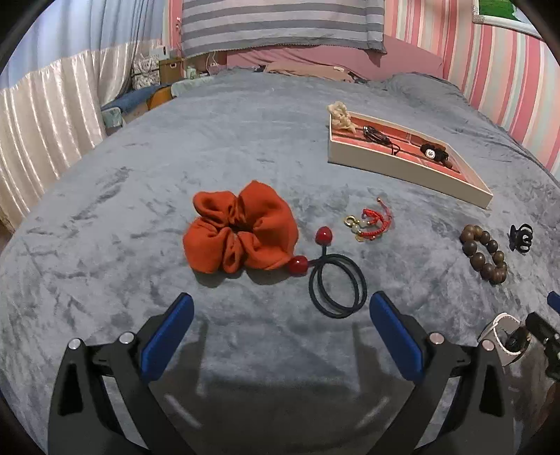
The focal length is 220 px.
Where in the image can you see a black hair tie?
(338, 285)

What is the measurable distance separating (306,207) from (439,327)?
0.18 m

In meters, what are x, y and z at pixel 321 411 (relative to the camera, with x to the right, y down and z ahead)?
(0.025, 0.112, 0.097)

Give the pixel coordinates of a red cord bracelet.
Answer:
(371, 222)

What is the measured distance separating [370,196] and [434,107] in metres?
1.08

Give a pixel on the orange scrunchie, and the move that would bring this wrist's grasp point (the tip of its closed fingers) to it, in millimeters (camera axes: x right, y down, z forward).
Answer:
(242, 233), offset (-27, -32, 22)

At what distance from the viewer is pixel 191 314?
107mm

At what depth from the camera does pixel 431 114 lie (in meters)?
0.78

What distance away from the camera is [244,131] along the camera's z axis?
1.240 feet

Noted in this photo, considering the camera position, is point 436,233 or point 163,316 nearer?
point 163,316

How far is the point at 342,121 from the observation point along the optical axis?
0.39 meters

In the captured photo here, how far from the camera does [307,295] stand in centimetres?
15.6

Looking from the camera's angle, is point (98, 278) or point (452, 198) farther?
point (452, 198)

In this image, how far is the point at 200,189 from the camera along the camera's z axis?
23.9 centimetres

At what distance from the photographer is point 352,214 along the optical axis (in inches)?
8.72

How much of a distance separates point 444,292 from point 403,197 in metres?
0.14

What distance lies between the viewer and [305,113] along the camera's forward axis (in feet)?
1.62

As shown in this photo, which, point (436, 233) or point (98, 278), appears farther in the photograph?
point (436, 233)

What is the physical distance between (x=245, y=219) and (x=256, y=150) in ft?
0.65

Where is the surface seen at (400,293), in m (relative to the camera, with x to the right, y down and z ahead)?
(0.101, 0.054, 0.155)
